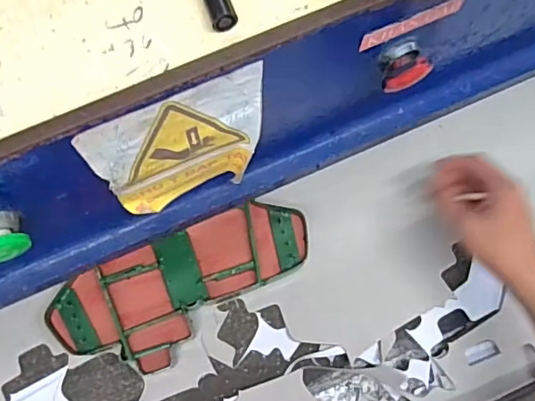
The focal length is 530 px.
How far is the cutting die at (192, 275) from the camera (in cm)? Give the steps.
Edges: (60, 342), (307, 233)
Real span ≈ 30.7 cm
Apparent span = sqrt((307 - 60)^2 + (342 - 233)^2) = 270 px
Distance = focal length * real span / apparent span = 530 * 30.7 / 270 = 60.3 cm
